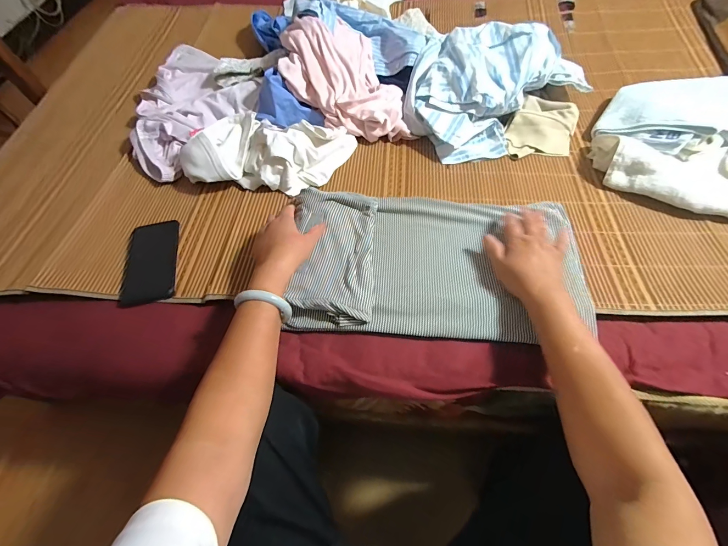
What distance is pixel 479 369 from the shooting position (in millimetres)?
466

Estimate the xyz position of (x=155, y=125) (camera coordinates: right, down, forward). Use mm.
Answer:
(-426, -300, 688)

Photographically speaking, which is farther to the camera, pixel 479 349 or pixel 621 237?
pixel 621 237

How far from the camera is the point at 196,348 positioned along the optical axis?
0.540m

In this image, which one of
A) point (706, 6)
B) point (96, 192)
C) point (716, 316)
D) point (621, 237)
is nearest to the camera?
point (716, 316)

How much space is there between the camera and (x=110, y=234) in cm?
61.1

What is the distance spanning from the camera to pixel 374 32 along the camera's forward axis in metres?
0.819

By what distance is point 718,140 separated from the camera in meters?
0.608

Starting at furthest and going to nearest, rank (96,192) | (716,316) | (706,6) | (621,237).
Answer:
(706,6) > (96,192) > (621,237) > (716,316)

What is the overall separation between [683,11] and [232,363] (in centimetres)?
133.7

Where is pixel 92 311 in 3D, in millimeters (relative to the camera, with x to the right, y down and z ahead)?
(-422, 60, 525)

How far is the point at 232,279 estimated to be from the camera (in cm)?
54.8

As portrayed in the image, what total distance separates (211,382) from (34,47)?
2.658m

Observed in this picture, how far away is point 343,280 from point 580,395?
1.064ft

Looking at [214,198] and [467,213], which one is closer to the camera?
[467,213]

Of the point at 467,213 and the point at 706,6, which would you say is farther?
the point at 706,6

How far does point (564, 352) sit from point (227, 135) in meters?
0.667

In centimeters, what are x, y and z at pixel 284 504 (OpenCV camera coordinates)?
(-10.5, 30.8, 44.9)

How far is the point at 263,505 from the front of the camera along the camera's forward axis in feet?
1.453

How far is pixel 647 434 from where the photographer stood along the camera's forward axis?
0.314 meters

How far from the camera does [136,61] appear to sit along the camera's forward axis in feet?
3.060

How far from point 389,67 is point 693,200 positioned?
0.633m

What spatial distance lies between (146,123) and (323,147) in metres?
0.367
